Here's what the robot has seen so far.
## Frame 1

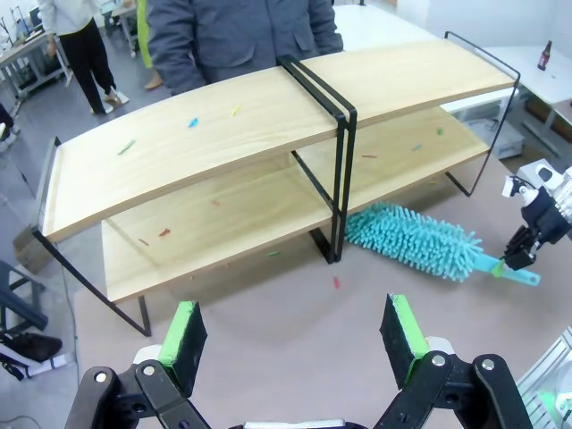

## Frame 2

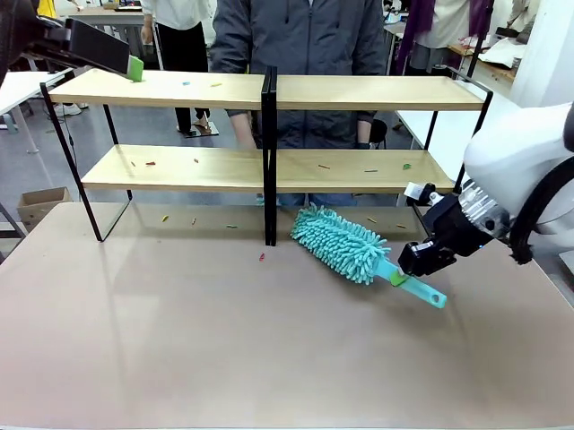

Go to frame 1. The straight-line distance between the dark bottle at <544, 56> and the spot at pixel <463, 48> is 60.7 inches.
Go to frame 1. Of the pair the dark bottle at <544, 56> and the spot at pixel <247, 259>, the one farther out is the dark bottle at <544, 56>.
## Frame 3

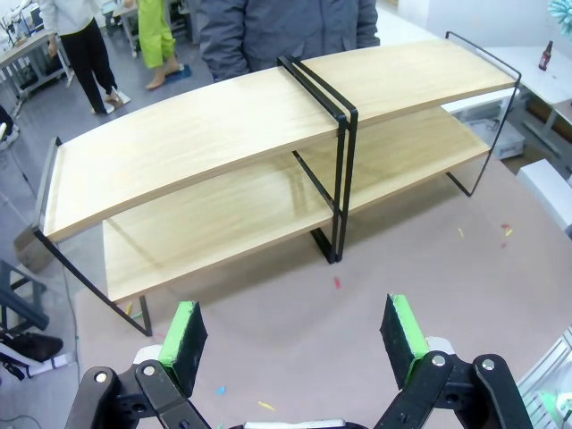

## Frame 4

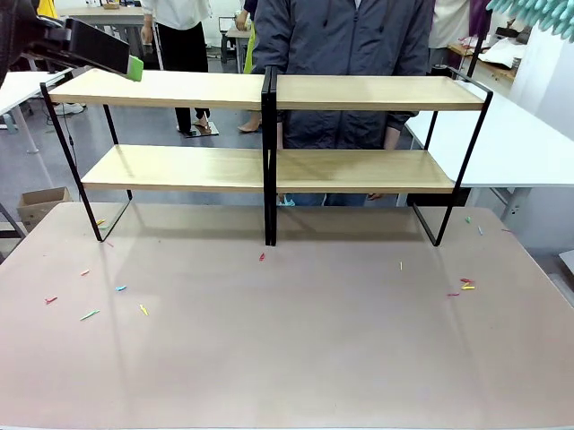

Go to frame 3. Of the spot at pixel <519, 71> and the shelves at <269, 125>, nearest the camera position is the shelves at <269, 125>.
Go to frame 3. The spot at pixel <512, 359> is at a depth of 19.4 inches.
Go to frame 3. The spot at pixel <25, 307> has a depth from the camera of 47.3 inches.
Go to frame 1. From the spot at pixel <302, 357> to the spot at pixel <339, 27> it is 58.0 inches.
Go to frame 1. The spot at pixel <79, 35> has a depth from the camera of 70.8 inches.
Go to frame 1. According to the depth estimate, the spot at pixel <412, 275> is 24.7 inches from the camera.
